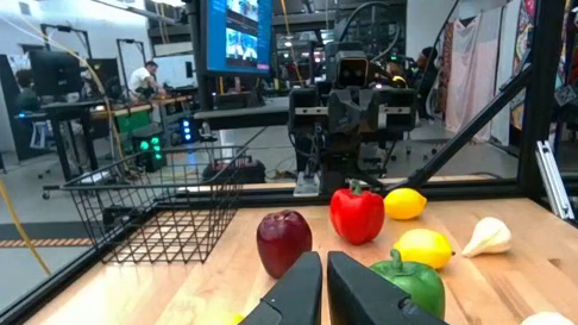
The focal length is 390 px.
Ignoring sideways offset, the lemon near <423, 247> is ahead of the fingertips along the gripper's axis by 33.2 cm.
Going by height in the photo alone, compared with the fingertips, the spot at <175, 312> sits lower.
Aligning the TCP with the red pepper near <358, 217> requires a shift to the right.
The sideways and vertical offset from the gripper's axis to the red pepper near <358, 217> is 8.8 cm right and 14.2 cm down.
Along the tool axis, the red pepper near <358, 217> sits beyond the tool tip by 41.4 cm.
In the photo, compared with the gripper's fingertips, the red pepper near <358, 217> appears higher.
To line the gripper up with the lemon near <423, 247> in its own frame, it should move 15.5 cm right and 14.9 cm down.
